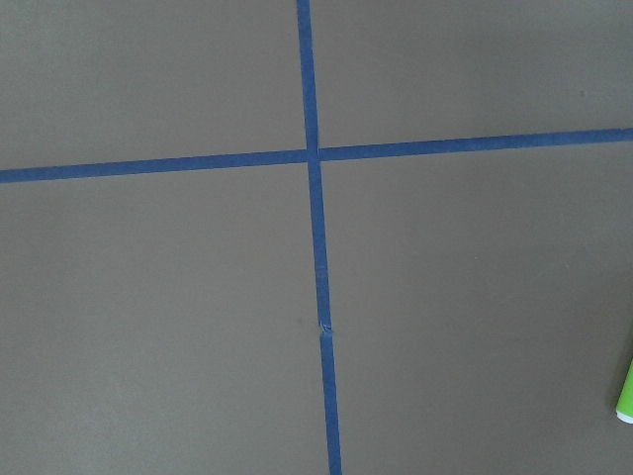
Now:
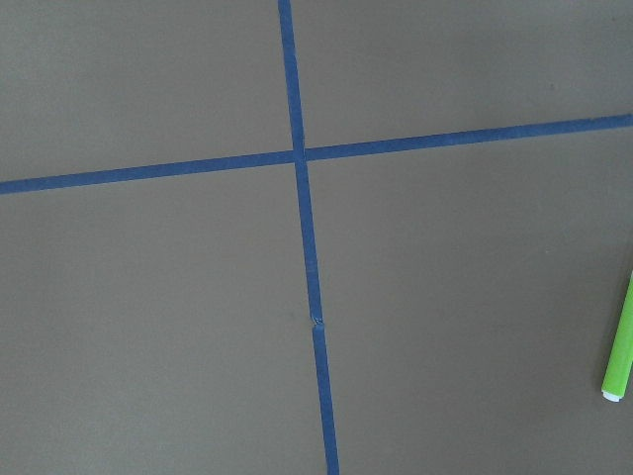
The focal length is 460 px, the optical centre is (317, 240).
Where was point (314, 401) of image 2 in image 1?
[318, 409]
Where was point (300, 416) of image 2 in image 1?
[303, 423]
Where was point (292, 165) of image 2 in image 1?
[305, 165]
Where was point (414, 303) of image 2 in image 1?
[426, 313]
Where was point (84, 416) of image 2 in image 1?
[82, 415]
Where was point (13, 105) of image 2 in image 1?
[13, 90]
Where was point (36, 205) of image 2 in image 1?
[35, 196]
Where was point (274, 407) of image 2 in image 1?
[277, 413]
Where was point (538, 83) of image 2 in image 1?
[568, 88]
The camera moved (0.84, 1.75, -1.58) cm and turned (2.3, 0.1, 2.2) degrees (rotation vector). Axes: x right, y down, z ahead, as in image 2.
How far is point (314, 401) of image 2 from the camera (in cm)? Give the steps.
Match in image 1: (318, 409)
Lens distortion: small
Without the rotation = (318, 409) rotated by (-2.3, -0.1, -2.2) degrees = (324, 430)
Shift in y = 430 - 401 = 29 px
Pixels from centre = 430 - 240 = 190 px
Depth = (focal length · move down - pixels from centre · move ahead) / shift = (460 · 1.75 - 190 · (-1.58)) / 29 = (805 - (-300.2)) / 29 = 1105.2 / 29 = 38.1 cm
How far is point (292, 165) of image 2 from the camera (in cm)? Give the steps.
Match in image 1: (305, 165)
Lens distortion: small
Without the rotation = (305, 165) rotated by (-2.3, -0.1, -2.2) degrees = (302, 184)
Shift in y = 184 - 165 = 19 px
Pixels from centre = 184 - 240 = -56 px
Depth = (focal length · move down - pixels from centre · move ahead) / shift = (460 · 1.75 - (-56) · (-1.58)) / 19 = (805 - 88.48) / 19 = 716.52 / 19 = 37.7 cm
